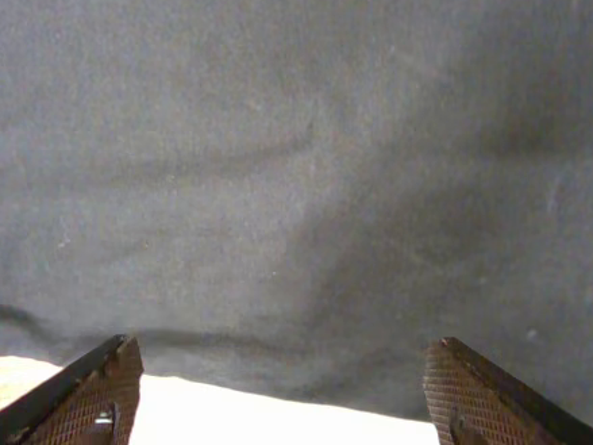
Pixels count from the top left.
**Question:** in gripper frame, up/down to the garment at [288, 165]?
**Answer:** Move 0.011 meters up.

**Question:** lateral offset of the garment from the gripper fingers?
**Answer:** Around 0.002 meters right.

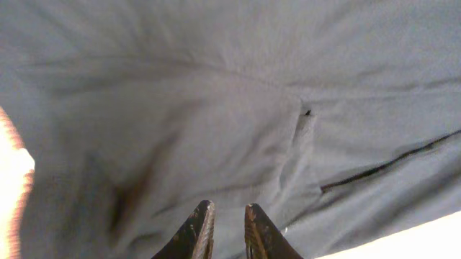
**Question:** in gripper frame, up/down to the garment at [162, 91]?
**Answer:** Move 0.019 meters up.

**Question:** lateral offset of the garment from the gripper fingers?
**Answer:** Around 0.054 meters left.

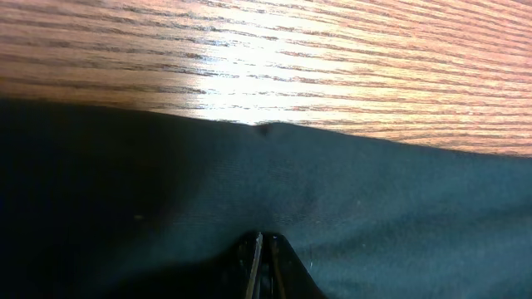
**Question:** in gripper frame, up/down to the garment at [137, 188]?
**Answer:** Move 0.026 meters up.

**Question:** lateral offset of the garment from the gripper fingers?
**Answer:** Around 0.039 meters left.

